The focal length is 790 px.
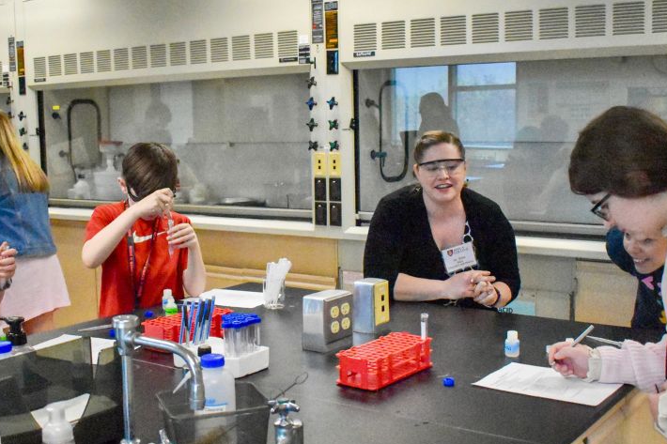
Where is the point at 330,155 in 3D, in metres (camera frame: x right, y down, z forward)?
(-0.02, -0.35, 4.20)

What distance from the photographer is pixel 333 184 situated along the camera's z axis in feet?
13.8

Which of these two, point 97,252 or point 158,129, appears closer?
point 97,252

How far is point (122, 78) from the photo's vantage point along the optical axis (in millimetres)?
4946

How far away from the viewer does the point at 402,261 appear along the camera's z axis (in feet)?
9.00

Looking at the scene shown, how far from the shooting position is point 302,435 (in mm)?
1435

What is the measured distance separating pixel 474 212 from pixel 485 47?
1.22 m

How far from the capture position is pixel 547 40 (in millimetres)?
3515

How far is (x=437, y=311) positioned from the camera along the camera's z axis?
100 inches

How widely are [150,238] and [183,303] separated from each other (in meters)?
0.61

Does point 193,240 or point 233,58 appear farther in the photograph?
point 233,58

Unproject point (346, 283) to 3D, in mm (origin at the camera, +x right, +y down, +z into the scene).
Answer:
(63, 308, 3977)

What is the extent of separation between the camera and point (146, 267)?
261 cm

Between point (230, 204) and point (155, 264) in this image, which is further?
point (230, 204)

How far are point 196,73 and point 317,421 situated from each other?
337 centimetres

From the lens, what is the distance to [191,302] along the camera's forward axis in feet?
6.65

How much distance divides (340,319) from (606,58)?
223 centimetres

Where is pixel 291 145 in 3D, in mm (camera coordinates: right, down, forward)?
(-250, -452, 4694)

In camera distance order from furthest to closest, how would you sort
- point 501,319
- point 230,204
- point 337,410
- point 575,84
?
1. point 230,204
2. point 575,84
3. point 501,319
4. point 337,410

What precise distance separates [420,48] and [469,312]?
171 cm

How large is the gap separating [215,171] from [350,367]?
3384 mm

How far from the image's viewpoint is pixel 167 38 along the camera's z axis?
15.4ft

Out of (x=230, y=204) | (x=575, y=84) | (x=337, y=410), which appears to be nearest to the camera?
(x=337, y=410)
